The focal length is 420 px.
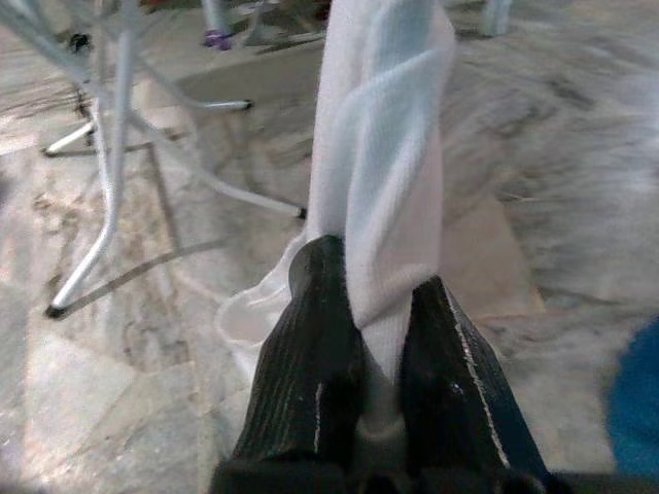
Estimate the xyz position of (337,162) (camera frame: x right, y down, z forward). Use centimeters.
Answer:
(0.1, -1.4, 7.2)

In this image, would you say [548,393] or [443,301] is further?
[548,393]

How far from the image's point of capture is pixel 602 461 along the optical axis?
0.731 m

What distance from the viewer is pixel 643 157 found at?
3.723 ft

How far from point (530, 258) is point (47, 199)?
1195 millimetres

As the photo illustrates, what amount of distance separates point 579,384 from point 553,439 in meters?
0.129

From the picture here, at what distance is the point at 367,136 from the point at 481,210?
1.042m

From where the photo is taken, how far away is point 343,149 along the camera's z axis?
7.0 cm

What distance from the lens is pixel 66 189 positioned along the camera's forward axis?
1.088 m

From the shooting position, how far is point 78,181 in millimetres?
1105

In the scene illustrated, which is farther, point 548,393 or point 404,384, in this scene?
point 548,393

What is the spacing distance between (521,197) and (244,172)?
719 millimetres

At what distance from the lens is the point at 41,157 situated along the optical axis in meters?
1.160

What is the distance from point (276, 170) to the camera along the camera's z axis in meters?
1.122

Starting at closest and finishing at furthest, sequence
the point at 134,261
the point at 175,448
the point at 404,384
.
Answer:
the point at 404,384 < the point at 175,448 < the point at 134,261

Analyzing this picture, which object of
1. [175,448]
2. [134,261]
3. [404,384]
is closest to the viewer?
[404,384]

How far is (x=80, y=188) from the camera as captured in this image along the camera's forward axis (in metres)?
1.087

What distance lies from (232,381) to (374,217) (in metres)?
0.808

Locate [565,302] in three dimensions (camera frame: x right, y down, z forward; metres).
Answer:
(0.507, 0.126, 0.894)

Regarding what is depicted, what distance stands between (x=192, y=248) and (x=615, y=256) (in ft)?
3.182

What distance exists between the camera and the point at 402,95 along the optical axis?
0.062m

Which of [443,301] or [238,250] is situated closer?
[443,301]

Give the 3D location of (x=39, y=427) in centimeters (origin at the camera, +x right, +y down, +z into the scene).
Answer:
(-52.5, 33.5, 76.1)
